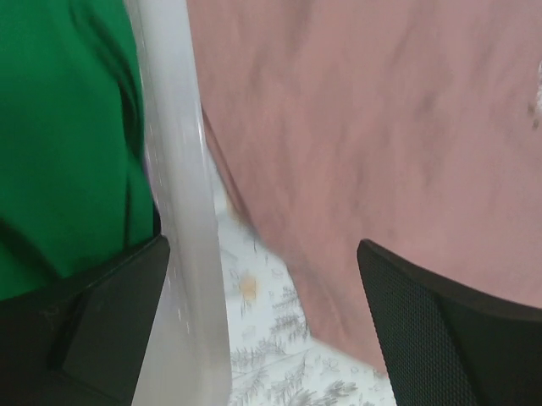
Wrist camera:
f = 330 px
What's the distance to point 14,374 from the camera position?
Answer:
61 mm
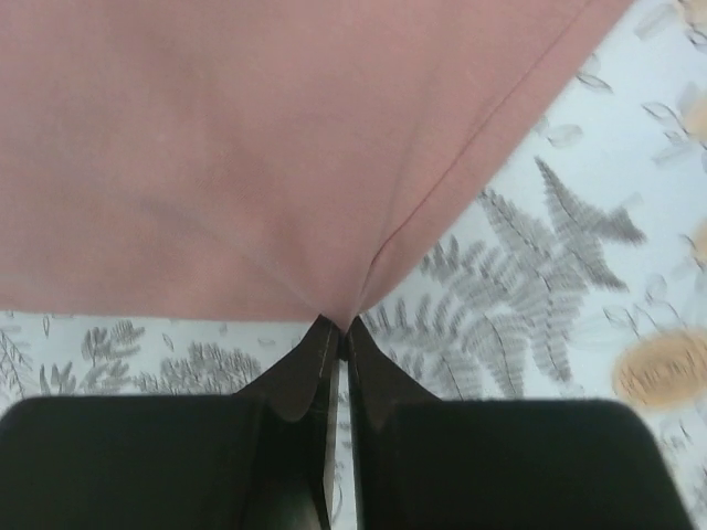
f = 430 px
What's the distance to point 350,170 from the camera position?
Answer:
143 mm
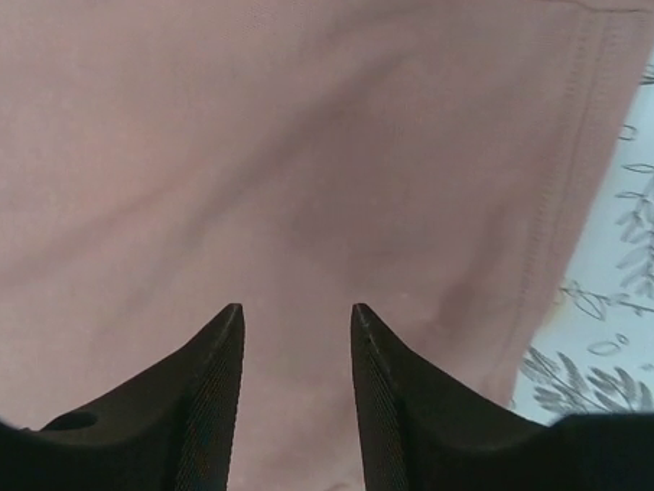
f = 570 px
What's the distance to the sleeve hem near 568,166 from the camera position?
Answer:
162 mm
